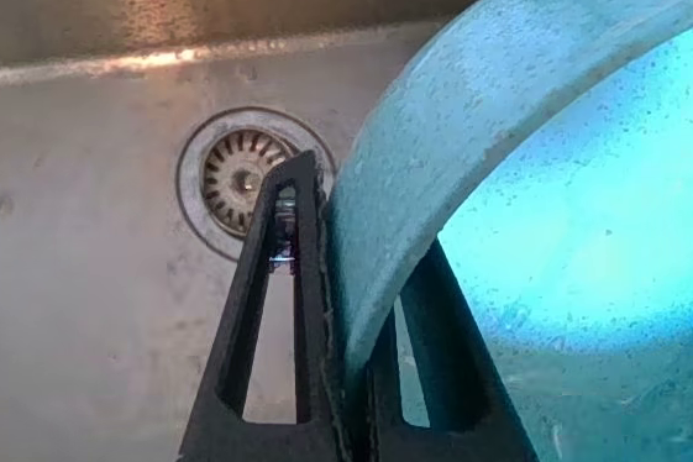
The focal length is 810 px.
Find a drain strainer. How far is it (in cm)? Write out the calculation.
Location: (248, 141)
Endpoints: (186, 219), (298, 122)
Apparent span = sqrt((298 - 186)^2 + (219 - 122)^2) = 148 px
Physical span ≈ 10.9 cm
Depth = focal length * physical span / apparent span = 810 * 10.9 / 148 = 59.7 cm
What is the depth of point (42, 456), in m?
0.488
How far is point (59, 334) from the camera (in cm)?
51.1
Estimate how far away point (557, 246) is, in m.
0.166
